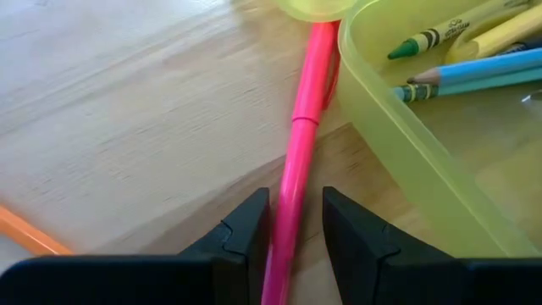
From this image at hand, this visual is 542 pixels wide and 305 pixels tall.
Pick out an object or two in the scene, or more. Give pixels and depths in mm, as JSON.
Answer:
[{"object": "pink pen", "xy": [305, 101], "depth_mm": 108}]

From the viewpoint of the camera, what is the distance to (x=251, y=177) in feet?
0.360

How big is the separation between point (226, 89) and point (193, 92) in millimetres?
15

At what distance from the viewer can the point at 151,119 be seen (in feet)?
0.385

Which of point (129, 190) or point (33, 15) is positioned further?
point (33, 15)

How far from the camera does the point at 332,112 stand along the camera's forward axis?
0.377 ft

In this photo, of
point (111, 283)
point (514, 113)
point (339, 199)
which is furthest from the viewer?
point (514, 113)

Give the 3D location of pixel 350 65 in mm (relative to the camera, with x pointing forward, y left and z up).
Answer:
(94, -27, 31)

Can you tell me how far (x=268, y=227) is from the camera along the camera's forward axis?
0.313ft

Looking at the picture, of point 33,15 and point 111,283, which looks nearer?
point 111,283

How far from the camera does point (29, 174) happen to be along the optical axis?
0.367 ft

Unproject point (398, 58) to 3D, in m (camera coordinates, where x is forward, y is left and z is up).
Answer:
(0.116, -0.054, 0.041)

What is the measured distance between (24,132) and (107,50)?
0.050 metres

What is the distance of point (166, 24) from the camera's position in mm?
131

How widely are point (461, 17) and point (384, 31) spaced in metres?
0.034

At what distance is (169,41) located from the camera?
0.128m

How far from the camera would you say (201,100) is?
0.119 meters
